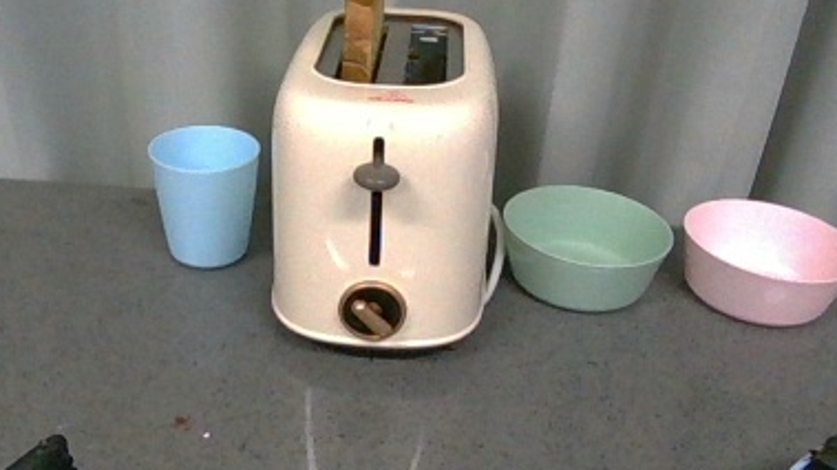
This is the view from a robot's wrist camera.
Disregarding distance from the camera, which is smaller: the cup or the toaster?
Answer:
The cup.
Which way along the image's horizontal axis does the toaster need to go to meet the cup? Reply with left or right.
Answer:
Left.
